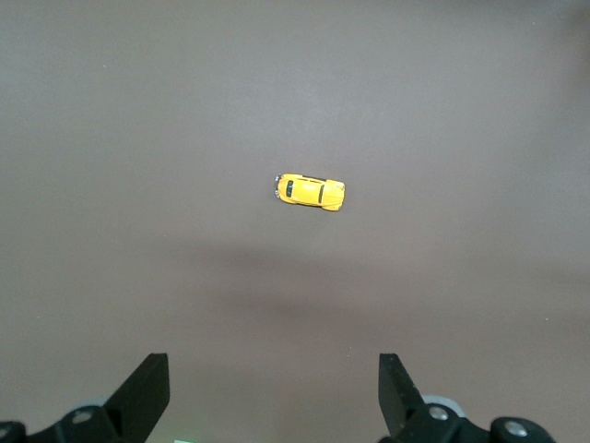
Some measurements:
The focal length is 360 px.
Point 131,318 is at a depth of 24.7 in.
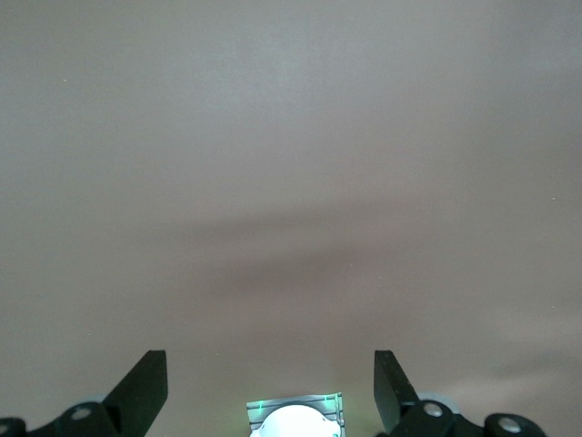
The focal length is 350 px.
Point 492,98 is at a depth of 23.0 in.
